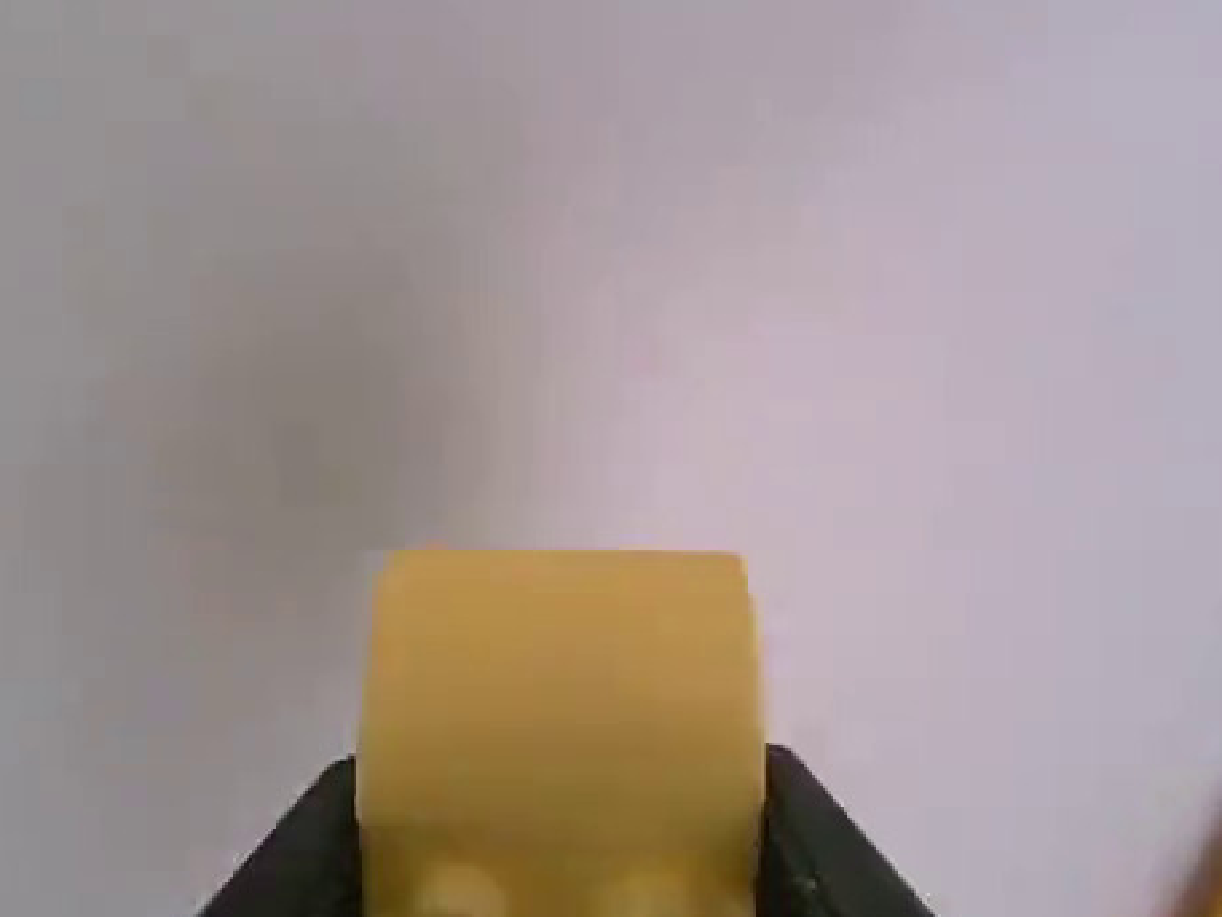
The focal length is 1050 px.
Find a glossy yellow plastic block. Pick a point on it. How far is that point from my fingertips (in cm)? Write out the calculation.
Where the fingertips would meet: pixel (561, 811), depth ≈ 9.5 cm
Glossy yellow plastic block: pixel (561, 795), depth ≈ 7.8 cm
Forward = object depth − fingertip depth = 7.8 − 9.5 = -1.7 cm
Right of the fingertips ≈ 0.0 cm
Down from the fingertips ≈ -0.7 cm
Total distance = √(forward² + right² + down²) = √((-1.7)² + 0.0² + (-0.7)²) = 1.8 cm
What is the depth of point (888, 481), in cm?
19.0
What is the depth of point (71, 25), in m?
0.155
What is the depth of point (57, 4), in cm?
15.4
